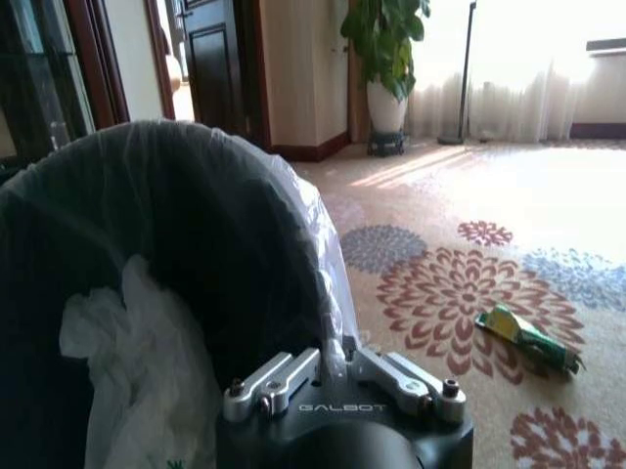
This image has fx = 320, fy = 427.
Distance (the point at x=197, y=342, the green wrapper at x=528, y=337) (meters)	0.86
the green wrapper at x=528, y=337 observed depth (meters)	0.79
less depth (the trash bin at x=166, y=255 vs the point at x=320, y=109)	trash bin at x=166, y=255
